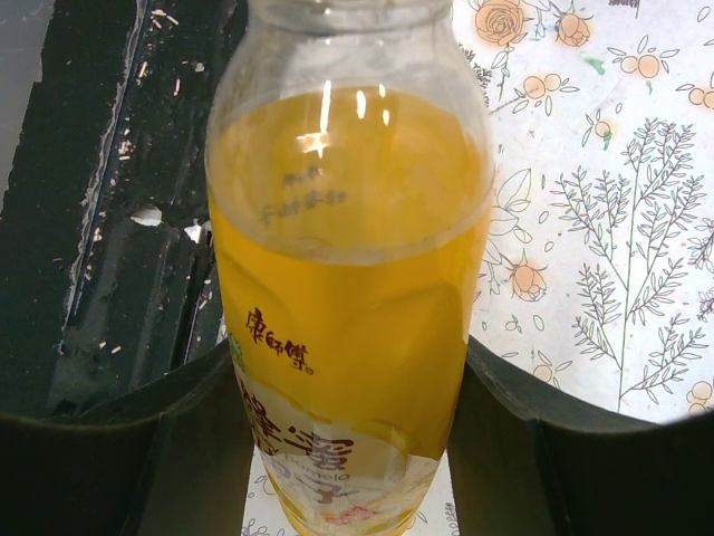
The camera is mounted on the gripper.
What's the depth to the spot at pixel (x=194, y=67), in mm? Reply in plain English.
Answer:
The spot at pixel (x=194, y=67) lies at roughly 253 mm from the camera.
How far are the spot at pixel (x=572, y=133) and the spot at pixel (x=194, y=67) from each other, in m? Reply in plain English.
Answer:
The spot at pixel (x=572, y=133) and the spot at pixel (x=194, y=67) sit about 0.215 m from each other.
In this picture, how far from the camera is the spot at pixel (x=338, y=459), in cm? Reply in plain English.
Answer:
In this image, the depth of the spot at pixel (x=338, y=459) is roughly 9.7 cm.
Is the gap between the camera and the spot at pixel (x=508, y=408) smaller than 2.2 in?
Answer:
no
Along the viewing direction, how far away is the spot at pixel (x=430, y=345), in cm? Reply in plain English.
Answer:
The estimated depth of the spot at pixel (x=430, y=345) from the camera is 8.3 cm.
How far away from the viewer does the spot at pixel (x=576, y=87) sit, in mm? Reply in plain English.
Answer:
Relative to the camera, the spot at pixel (x=576, y=87) sits at a depth of 233 mm.
